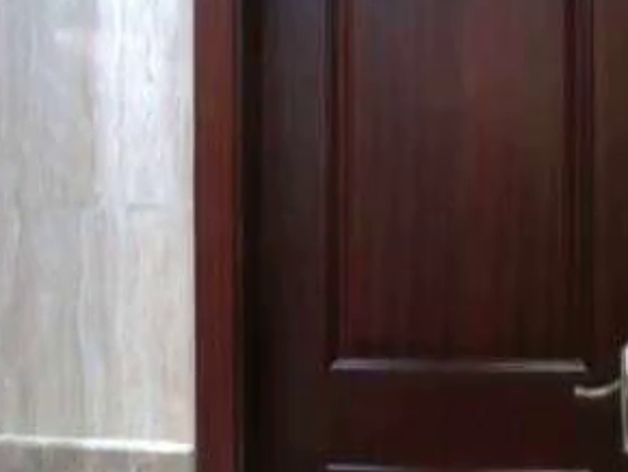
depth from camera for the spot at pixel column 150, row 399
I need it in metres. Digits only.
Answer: 1.169
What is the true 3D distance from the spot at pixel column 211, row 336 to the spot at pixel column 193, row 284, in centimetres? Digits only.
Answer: 7.7
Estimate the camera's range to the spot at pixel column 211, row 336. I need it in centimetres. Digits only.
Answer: 113.1
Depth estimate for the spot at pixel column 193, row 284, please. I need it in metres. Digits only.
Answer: 1.169
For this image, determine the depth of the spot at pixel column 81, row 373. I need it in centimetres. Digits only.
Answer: 119.3
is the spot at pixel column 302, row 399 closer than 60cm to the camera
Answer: nope
